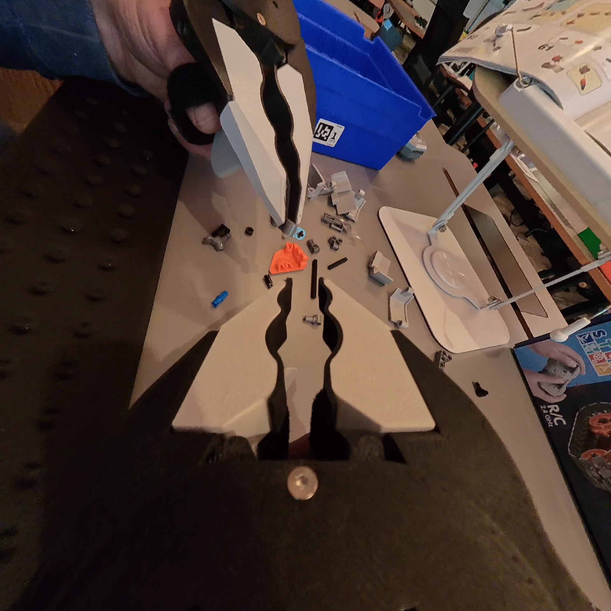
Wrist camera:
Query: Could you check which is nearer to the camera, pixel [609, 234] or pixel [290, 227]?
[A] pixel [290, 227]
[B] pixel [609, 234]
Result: [A] pixel [290, 227]
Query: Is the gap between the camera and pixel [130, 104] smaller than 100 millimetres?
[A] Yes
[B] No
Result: [B] No
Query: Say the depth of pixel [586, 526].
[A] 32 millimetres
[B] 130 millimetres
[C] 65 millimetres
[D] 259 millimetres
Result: [D] 259 millimetres
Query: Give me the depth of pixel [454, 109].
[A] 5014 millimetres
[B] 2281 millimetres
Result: [B] 2281 millimetres
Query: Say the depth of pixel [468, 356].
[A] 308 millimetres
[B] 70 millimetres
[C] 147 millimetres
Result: [A] 308 millimetres
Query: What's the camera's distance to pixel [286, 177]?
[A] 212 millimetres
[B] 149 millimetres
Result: [B] 149 millimetres
